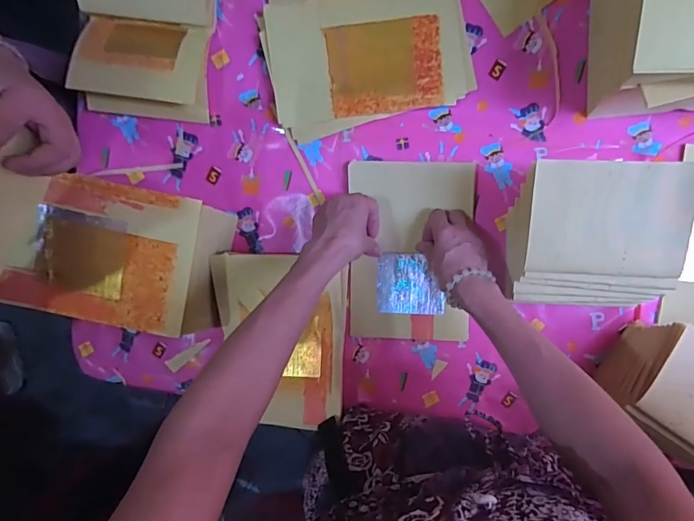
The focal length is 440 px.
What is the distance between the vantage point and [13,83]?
0.434 m

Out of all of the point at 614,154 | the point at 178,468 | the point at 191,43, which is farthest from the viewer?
the point at 191,43

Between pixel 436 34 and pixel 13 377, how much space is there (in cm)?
168.4

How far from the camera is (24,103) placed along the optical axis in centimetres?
43.6

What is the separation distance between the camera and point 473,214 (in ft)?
1.861

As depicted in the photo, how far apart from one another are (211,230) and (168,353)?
0.689 ft

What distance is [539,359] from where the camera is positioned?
377 mm

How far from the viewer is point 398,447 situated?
1.480ft

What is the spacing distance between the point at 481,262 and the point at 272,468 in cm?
122.9

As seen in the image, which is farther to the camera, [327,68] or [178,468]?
[327,68]

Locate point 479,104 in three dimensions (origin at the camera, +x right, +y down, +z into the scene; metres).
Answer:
(0.172, -0.197, 0.563)

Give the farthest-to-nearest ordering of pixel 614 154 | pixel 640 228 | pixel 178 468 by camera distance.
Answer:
pixel 614 154 → pixel 640 228 → pixel 178 468

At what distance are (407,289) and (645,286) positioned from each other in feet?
0.926

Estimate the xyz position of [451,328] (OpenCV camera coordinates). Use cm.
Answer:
(14.4, 9.4, 57.4)

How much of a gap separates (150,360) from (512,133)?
0.584 metres

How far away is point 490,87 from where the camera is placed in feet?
1.833

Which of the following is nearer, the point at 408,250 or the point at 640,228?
the point at 640,228

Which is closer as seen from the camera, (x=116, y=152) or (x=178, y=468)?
(x=178, y=468)

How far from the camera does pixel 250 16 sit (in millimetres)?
602

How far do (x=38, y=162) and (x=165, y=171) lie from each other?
0.683 feet

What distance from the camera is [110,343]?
67.2 centimetres

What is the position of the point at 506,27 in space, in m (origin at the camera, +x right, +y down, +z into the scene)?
(0.202, -0.288, 0.552)

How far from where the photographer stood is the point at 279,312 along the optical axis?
40.7cm
